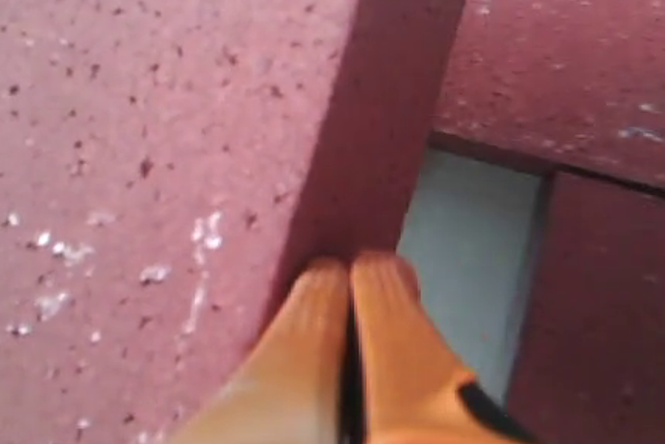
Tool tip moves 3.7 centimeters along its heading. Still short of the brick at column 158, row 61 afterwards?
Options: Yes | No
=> No
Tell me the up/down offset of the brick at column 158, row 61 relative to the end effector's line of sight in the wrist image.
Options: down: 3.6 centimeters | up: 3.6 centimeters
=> up: 3.6 centimeters
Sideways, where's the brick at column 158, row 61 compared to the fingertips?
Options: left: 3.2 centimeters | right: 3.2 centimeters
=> left: 3.2 centimeters
